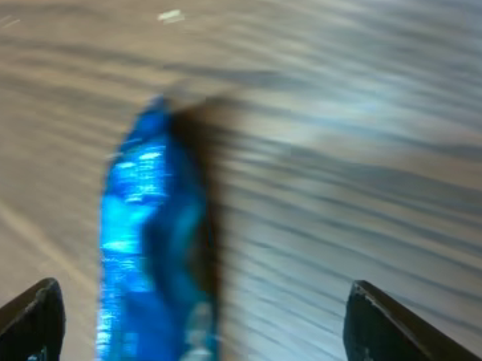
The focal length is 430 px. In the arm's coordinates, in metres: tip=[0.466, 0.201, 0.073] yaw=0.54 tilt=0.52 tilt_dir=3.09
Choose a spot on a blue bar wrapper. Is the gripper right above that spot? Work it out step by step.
Blue bar wrapper: pixel (157, 321)
Spot straight below the gripper: (291, 210)
Offset right in the picture ~ -0.042 m
Offset up in the picture ~ -0.040 m
Picture right, in the arm's axes = (cos(yaw), sin(yaw)) = (cos(0.54), sin(0.54)) = (0.858, 0.514)
Picture up, in the arm's axes = (-sin(yaw), cos(yaw)) = (-0.514, 0.858)
Move = offset right * picture right + offset up * picture up = -0.042 * (0.858, 0.514) + (-0.040) * (-0.514, 0.858) = (-0.015, -0.056) m
Target = tip + move = (0.466, 0.201) + (-0.015, -0.056) = (0.451, 0.145) m
Length of the move = sqrt((-0.015)**2 + (-0.056)**2) = 0.058 m
Lined up (within 0.02 m)? 0.058 >= 0.02, so no
